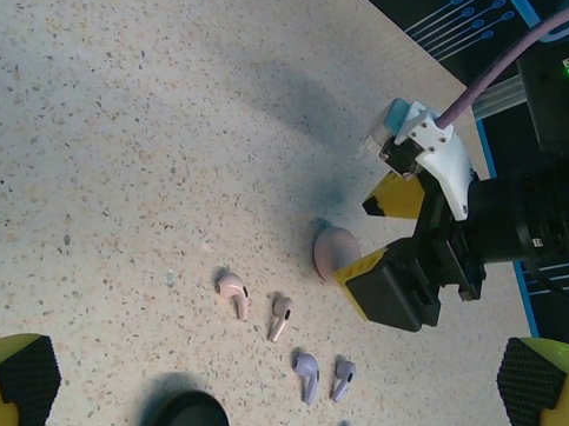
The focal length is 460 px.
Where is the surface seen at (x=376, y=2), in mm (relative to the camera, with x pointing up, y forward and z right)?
(298, 639, 130)

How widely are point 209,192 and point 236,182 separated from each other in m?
0.029

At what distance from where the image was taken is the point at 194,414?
0.780 ft

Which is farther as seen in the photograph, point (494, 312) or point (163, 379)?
point (494, 312)

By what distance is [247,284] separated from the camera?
317 mm

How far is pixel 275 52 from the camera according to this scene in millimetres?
423

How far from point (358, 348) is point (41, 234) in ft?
0.868

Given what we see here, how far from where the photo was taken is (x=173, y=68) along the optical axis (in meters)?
0.321

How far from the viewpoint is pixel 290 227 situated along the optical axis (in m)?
0.367

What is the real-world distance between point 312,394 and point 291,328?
1.84 inches

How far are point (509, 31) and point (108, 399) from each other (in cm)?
76.8

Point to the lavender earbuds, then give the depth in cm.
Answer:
(306, 375), 33.1 cm

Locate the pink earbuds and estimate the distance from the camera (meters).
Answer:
(233, 293), 0.297 meters

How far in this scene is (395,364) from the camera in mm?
420

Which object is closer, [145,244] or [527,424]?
[527,424]

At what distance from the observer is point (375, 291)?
1.003ft

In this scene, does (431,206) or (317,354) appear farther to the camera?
(317,354)

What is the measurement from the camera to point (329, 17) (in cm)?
52.7

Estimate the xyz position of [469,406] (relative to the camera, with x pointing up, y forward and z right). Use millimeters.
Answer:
(-206, 502, 197)
